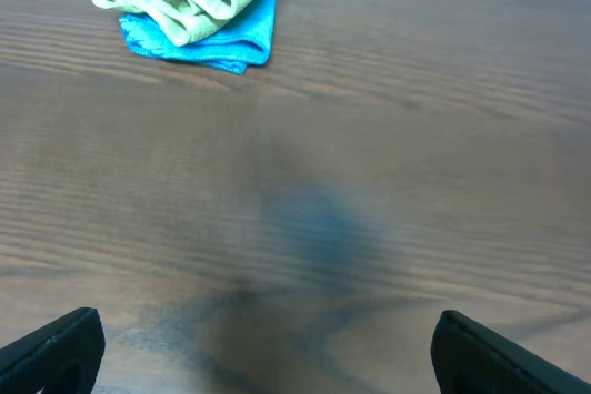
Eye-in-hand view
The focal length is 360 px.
Is 70 centimetres more than the distance from the fingertips to the blue cloth at (x=238, y=46)?
yes
